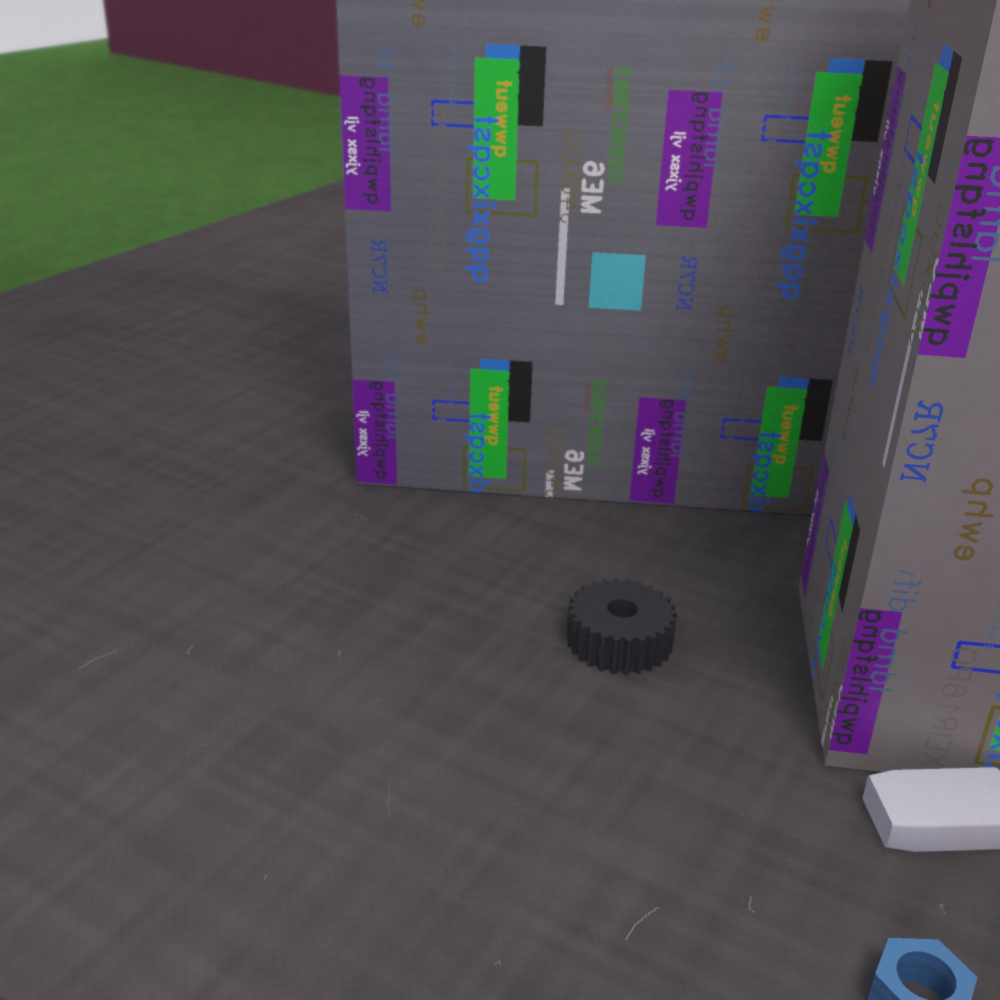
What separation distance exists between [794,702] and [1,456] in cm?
27.1

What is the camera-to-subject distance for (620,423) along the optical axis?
1.161 ft

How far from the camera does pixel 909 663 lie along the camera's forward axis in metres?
0.247

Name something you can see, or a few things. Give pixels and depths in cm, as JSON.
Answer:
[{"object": "gear", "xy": [621, 626], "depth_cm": 29.2}]

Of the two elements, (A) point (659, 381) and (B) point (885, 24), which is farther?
(A) point (659, 381)

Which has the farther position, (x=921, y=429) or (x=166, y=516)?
(x=166, y=516)

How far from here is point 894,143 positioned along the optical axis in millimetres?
252

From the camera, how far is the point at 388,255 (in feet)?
1.096

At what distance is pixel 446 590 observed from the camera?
1.061 ft

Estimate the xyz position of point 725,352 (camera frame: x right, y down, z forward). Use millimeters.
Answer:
(67, -44, 339)

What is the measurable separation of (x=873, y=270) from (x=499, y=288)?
0.114 metres

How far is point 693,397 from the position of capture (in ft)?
1.140

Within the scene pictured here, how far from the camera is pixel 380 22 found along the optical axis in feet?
0.992

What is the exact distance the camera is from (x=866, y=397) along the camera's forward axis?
25.6 centimetres

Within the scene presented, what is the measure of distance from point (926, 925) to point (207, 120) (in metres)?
3.841

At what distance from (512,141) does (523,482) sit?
0.108 metres

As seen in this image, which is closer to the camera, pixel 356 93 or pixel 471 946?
pixel 471 946

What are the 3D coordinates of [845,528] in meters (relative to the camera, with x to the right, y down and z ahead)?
(0.081, 0.007, 0.266)
